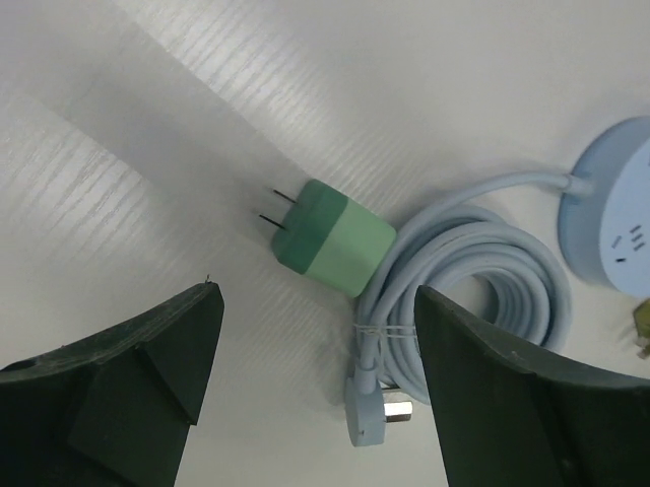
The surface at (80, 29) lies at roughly 15.5cm from the camera.
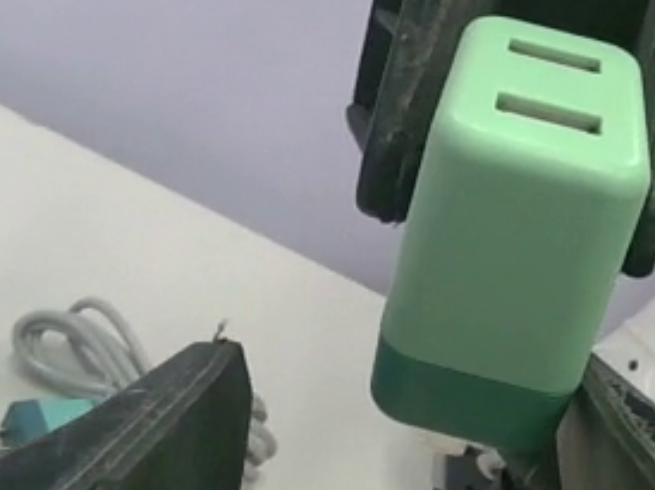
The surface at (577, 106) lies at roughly 10.9cm from the camera.
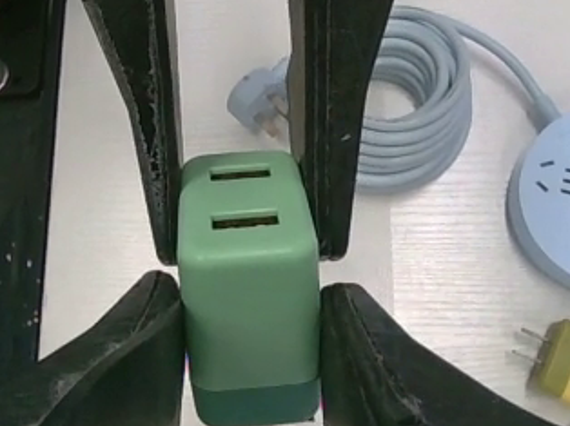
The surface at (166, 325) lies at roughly 11.9cm from the camera.
